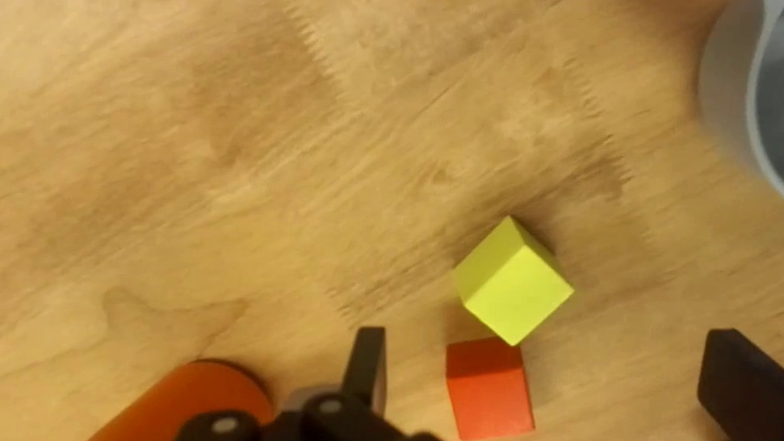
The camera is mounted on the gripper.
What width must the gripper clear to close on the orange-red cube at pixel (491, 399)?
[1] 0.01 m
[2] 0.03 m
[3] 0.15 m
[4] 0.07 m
[2]
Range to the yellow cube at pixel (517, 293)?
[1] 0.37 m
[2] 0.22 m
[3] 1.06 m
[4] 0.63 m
[2]
